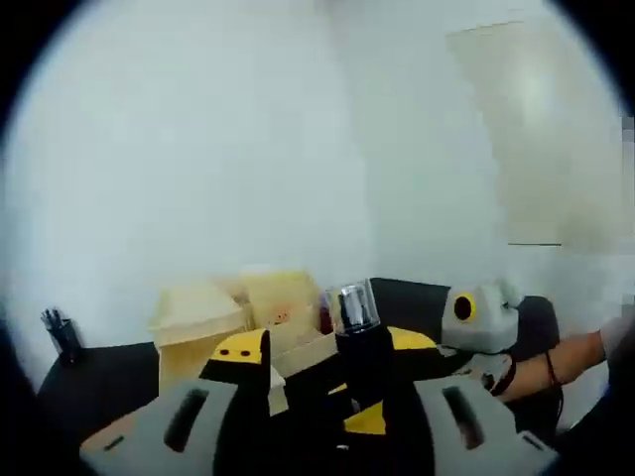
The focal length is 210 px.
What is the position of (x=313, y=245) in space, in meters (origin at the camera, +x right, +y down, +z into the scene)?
(-0.025, 0.021, 0.658)

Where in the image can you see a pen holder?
(62, 335)

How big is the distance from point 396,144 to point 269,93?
47.9 centimetres

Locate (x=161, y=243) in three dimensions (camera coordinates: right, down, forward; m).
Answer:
(-0.377, 0.011, 0.390)

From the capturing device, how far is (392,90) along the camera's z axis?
633 mm

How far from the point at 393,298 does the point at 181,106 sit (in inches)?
32.80

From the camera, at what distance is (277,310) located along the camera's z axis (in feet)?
1.251

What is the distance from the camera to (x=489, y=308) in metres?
0.124

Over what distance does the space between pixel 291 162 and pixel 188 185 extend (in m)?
0.312

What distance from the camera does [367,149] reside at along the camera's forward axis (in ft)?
2.551

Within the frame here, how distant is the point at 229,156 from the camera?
491 millimetres

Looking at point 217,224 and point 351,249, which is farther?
point 351,249

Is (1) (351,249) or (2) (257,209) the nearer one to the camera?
(2) (257,209)

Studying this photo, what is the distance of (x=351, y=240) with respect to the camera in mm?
756

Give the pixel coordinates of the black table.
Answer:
(109, 375)

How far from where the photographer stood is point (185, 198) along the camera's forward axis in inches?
16.73

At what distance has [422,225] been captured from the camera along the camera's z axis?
661 millimetres

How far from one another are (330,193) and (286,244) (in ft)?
0.771
